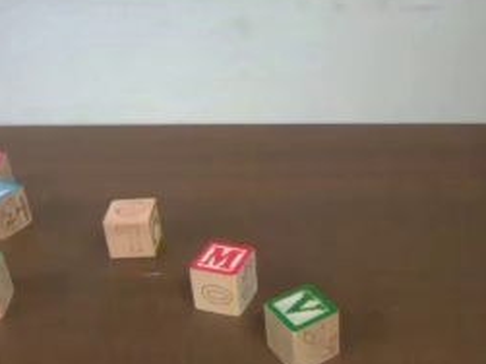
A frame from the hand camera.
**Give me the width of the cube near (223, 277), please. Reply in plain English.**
Maybe 0.038 meters.

